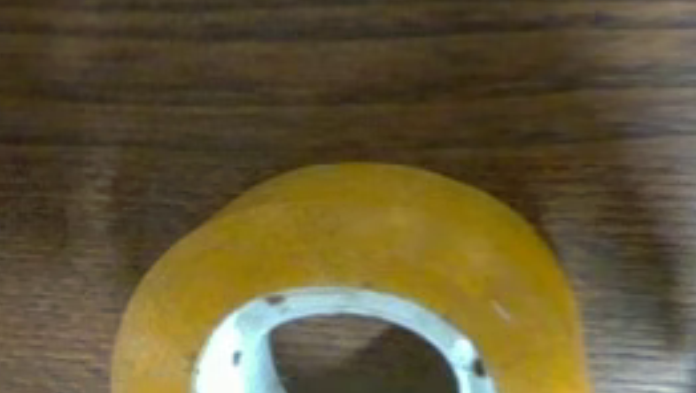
Which is nearer in depth, the tape roll at <349, 229> or the point at <35, 75>?
I'd say the tape roll at <349, 229>.
Estimate the distance between the camera and the point at <99, 264>. (in m)
Roughly 0.124 meters.
Any idea how far the tape roll at <349, 229> is from the point at <94, 3>? (in m)
Roughly 0.048 meters in a straight line.
How far back from the lens is the point at <421, 99>? (in m)
0.108 meters from the camera.
